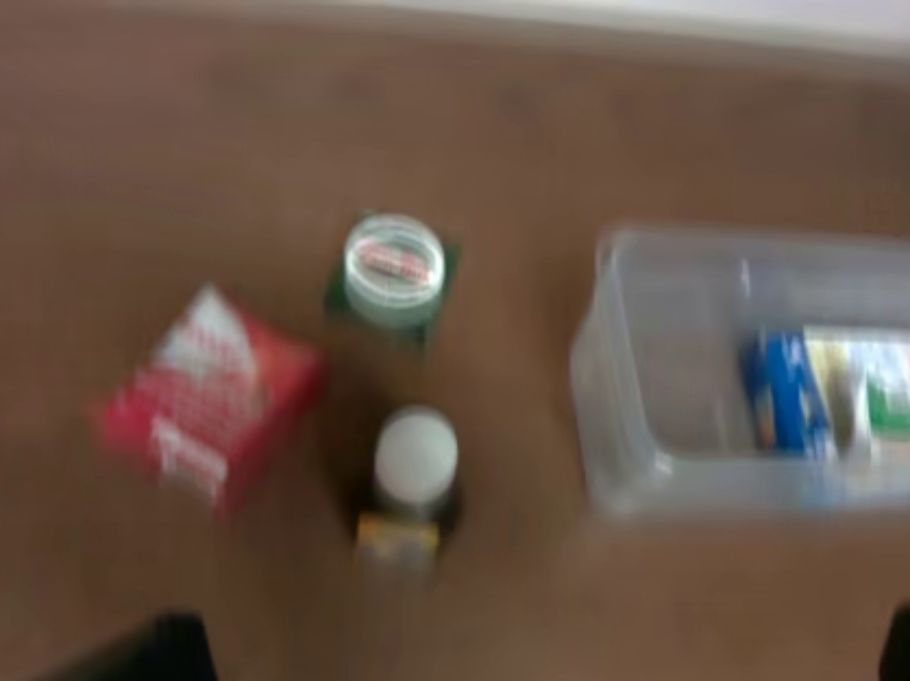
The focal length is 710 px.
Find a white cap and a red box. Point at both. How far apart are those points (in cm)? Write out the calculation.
White cap: at (416, 453), depth ≈ 26.5 cm
Red box: at (207, 410), depth ≈ 33.0 cm
Difference across the image ≈ 10.9 cm
Depth difference = 33.0 - 26.5 = 6.5 cm
Straight-line distance = √(difference across the image² + depth difference²) = √(10.9² + 6.5²) = 12.7 cm
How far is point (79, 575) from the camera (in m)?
0.319
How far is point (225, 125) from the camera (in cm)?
45.6
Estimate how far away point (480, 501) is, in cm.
37.9
